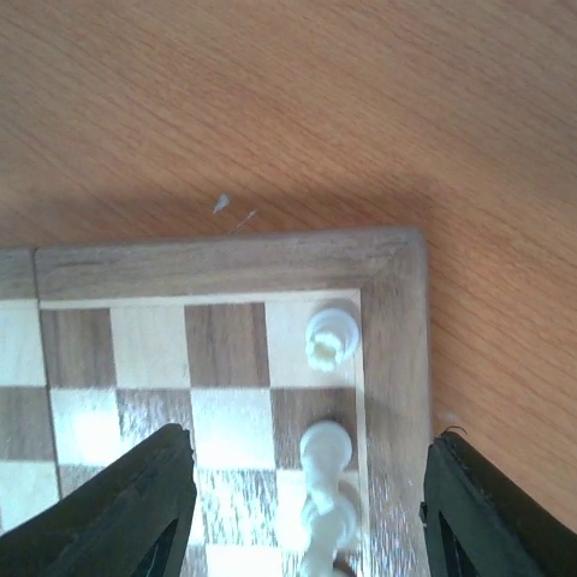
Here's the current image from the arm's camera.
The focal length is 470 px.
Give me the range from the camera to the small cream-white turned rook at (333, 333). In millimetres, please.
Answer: About 157mm
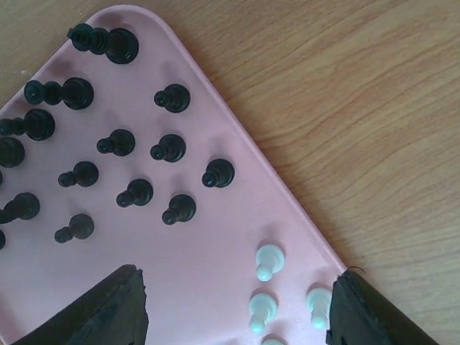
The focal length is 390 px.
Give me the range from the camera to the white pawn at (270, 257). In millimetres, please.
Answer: About 207mm
